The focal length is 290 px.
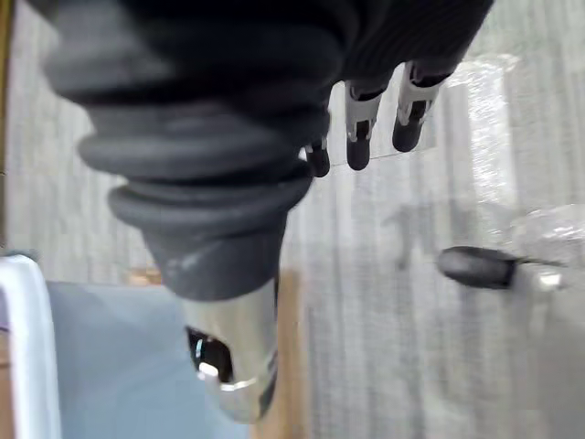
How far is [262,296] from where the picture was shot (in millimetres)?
71

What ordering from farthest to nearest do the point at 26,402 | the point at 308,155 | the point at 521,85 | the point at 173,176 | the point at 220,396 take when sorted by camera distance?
the point at 521,85
the point at 26,402
the point at 308,155
the point at 220,396
the point at 173,176

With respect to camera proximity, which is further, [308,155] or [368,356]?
[368,356]

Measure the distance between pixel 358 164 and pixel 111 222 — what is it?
3.064 ft

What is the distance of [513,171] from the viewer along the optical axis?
49.1cm

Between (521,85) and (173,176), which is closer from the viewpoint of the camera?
(173,176)

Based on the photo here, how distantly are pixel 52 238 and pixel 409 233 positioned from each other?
1205 millimetres

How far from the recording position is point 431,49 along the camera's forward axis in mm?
80

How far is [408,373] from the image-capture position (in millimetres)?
539

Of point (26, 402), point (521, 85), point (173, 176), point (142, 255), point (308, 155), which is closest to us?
point (173, 176)

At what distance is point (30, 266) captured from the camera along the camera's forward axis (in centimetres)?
26.8

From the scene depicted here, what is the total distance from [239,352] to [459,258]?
0.54 metres

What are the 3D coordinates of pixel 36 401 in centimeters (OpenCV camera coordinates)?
(-21.7, 15.0, 25.6)

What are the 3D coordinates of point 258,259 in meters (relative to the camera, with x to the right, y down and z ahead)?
(-0.005, 0.006, 0.065)

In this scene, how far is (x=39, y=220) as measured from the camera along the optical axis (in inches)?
43.93

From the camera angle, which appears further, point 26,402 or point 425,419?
point 425,419

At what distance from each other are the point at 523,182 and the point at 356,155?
0.46 m

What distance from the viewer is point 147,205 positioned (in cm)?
5.6

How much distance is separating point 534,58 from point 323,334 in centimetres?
62.6

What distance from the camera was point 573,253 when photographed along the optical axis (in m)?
0.44

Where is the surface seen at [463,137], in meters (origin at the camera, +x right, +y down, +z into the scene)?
(0.337, -0.174, 0.527)

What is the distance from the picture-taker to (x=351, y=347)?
58.4cm

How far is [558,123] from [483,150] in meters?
0.11
